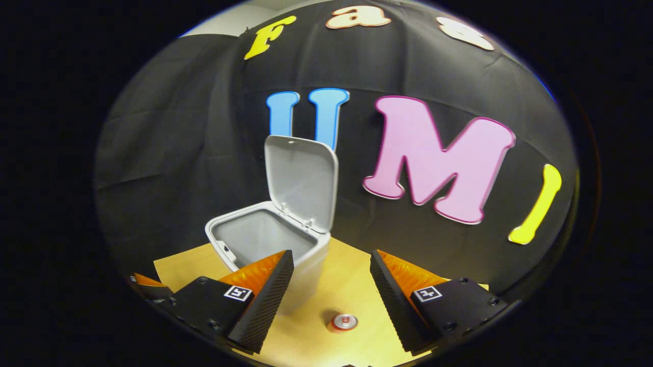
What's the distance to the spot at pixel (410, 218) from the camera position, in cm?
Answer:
38.7 cm
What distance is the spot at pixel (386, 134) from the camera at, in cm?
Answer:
34.3 cm
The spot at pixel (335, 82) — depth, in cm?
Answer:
36.1 cm
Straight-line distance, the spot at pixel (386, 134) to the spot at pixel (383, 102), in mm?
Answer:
90 mm
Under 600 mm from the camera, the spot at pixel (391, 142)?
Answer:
yep
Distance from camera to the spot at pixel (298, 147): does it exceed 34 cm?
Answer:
nope
